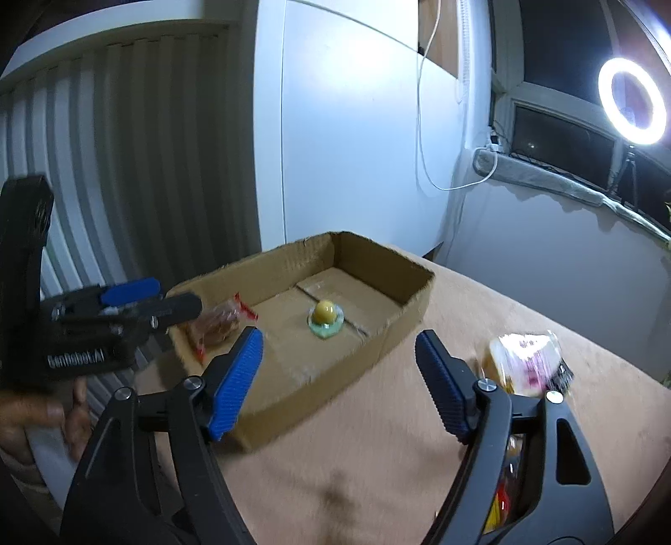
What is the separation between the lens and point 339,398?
211 millimetres

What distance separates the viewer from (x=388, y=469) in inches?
5.92

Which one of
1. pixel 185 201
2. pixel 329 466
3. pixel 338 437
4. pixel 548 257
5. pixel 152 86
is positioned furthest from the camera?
pixel 548 257

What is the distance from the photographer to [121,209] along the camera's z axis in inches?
10.21

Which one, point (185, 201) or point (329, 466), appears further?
point (185, 201)

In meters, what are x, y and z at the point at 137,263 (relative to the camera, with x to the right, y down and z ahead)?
(-0.302, -0.003, 0.306)

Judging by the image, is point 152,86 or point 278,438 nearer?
point 278,438

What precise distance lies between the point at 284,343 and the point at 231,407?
19.1 centimetres

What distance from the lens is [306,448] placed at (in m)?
0.167

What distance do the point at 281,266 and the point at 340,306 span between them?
0.301 ft

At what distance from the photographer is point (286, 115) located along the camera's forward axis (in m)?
0.258

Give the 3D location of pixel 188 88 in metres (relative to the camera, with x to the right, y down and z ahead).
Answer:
(-0.206, -0.247, 0.252)

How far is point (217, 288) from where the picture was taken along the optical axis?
0.893 ft

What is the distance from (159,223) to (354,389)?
34.1 centimetres

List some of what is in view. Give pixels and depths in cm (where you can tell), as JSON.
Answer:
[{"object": "shallow open cardboard box", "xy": [402, 318], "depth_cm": 23.2}, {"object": "brown snack", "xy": [218, 325], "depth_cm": 23.6}, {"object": "green wrapper", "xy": [326, 315], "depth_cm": 28.5}, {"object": "ring light", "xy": [633, 102]}]

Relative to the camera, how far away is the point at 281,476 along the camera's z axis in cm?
14.3

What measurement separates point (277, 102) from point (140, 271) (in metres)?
0.311

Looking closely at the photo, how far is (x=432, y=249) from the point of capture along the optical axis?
0.772 m
